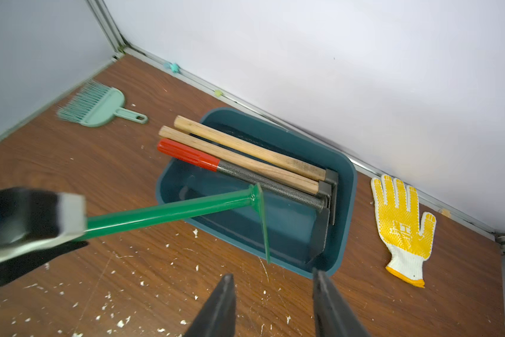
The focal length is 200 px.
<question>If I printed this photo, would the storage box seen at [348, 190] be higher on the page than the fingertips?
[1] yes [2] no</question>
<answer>1</answer>
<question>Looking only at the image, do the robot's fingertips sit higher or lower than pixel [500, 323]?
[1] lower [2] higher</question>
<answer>2</answer>
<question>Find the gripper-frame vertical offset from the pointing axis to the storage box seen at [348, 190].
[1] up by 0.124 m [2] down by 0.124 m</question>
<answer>2</answer>
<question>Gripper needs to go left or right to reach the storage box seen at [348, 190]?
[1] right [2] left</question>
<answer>1</answer>
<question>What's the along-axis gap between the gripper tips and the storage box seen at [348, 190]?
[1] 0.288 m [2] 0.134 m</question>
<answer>1</answer>
